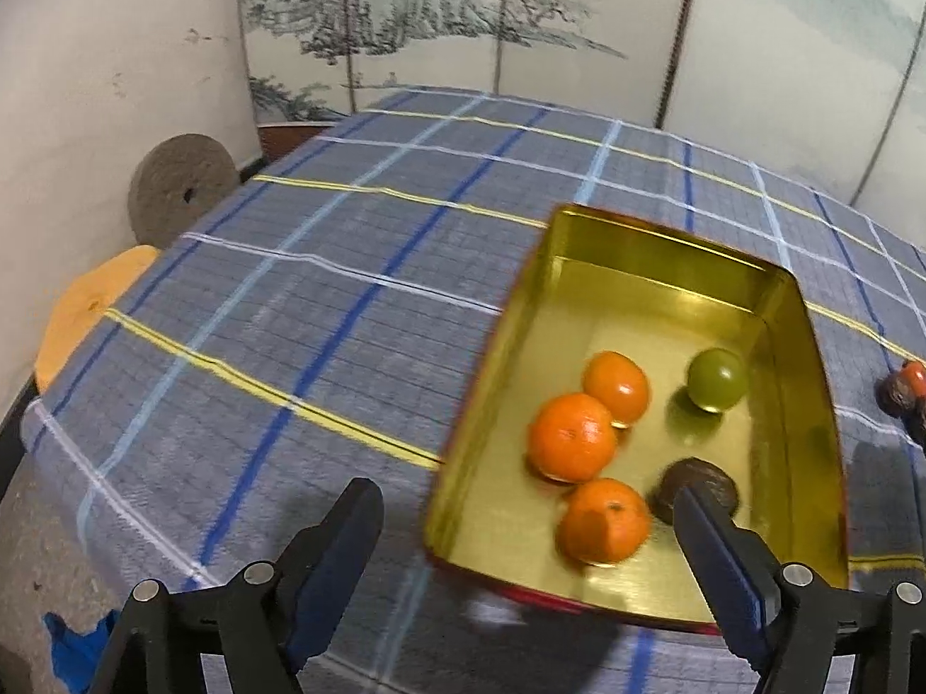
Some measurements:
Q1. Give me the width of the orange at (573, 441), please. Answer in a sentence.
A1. The physical width of the orange at (573, 441) comes out to 3.9 cm.

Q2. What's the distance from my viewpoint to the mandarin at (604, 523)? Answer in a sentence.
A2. The range from the camera to the mandarin at (604, 523) is 16.3 cm.

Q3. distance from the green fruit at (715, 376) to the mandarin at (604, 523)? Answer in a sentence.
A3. The distance of the green fruit at (715, 376) from the mandarin at (604, 523) is about 10.5 cm.

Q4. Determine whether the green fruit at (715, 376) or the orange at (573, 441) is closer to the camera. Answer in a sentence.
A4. Of the green fruit at (715, 376) and the orange at (573, 441), the shallower in depth is the orange.

